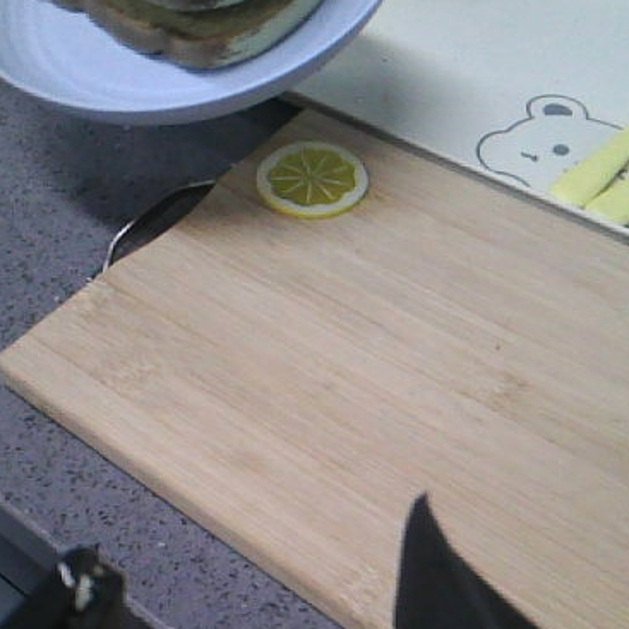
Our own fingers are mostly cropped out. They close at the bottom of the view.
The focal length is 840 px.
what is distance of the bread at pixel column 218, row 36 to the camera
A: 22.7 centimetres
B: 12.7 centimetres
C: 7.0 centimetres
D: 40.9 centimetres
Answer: D
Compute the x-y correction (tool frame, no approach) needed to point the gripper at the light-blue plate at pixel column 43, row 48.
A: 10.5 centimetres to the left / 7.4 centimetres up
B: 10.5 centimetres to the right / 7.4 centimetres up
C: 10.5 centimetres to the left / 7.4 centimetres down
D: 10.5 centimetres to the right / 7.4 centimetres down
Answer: A
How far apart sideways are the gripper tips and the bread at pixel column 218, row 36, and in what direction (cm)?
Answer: 1.5 centimetres to the left
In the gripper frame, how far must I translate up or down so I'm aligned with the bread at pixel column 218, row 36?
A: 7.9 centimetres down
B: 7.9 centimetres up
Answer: B
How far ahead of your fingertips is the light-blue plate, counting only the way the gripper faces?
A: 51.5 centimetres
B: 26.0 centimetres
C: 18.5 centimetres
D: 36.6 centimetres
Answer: D
